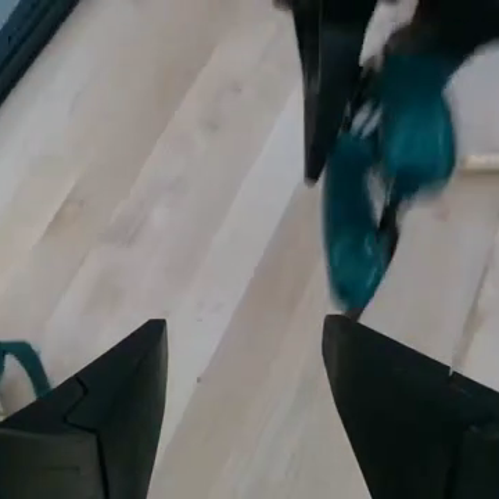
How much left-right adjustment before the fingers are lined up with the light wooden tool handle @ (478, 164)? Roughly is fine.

right 26 centimetres

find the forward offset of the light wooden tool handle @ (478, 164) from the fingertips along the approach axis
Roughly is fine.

34 centimetres

